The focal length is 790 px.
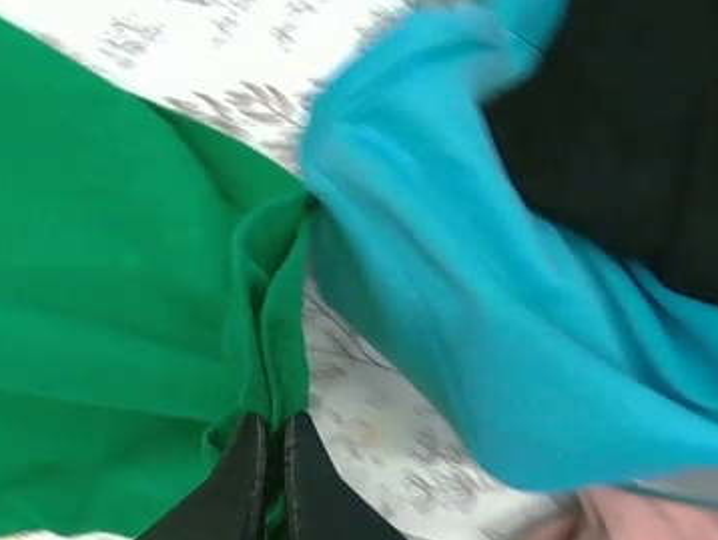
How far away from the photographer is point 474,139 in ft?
0.625

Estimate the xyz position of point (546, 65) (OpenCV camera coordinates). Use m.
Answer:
(0.050, -0.054, 0.221)

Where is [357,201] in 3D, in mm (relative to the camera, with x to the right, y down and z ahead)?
(-1, -17, 200)

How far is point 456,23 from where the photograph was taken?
0.642 ft

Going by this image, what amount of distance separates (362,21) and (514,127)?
125 millimetres

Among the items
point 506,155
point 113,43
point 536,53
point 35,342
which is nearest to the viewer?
point 506,155

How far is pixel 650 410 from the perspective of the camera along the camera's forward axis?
17.7 centimetres

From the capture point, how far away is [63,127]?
0.290 meters

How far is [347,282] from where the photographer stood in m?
0.226

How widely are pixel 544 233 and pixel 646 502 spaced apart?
4.01 inches

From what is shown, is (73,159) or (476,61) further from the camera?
(73,159)

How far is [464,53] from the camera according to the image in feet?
0.646

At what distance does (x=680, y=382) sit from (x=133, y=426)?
184 millimetres

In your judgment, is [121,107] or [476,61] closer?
[476,61]

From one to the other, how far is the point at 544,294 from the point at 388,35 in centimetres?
7.2

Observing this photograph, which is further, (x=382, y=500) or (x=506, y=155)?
(x=382, y=500)

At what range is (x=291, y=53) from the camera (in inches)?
11.94

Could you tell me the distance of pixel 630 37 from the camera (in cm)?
20.8

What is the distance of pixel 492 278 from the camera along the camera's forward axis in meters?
0.185

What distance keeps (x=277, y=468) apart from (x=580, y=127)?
0.123 m

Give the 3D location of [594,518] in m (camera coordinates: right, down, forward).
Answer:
(0.073, 0.078, 0.248)

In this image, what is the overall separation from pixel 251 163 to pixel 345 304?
2.98 inches

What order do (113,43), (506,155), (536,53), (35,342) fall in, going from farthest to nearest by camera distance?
(113,43)
(35,342)
(536,53)
(506,155)
